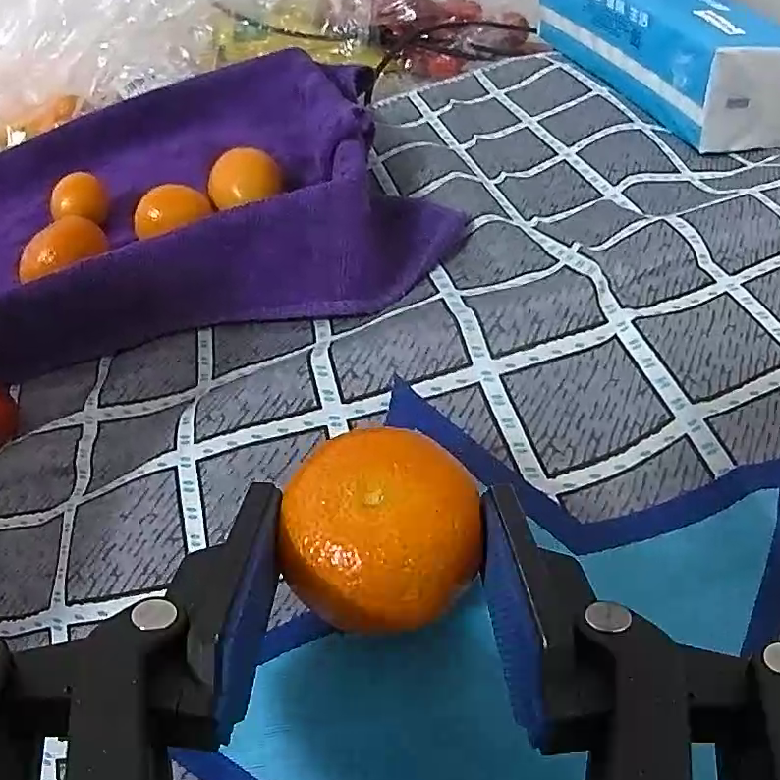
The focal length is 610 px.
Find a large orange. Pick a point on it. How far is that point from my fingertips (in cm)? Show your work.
Where the fingertips would meet: at (385, 516), depth ≈ 12.9 cm
Large orange: at (382, 528), depth ≈ 10.1 cm
Ahead = object depth - fingertip depth = 10.1 - 12.9 = -2.8 cm
Right of the fingertips ≈ -0.1 cm
Down from the fingertips ≈ -0.6 cm
Distance = sqrt(ahead^2 + right^2 + down^2) = sqrt((-2.8)^2 + (-0.1)^2 + (-0.6)^2) = 2.9 cm
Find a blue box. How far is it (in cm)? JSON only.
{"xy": [689, 53], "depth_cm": 21.7}
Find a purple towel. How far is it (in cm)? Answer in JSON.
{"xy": [328, 249], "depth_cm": 19.8}
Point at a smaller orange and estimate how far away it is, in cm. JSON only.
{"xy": [164, 208], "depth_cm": 23.3}
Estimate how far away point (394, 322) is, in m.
0.184
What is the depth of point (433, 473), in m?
0.110
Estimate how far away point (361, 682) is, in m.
0.112
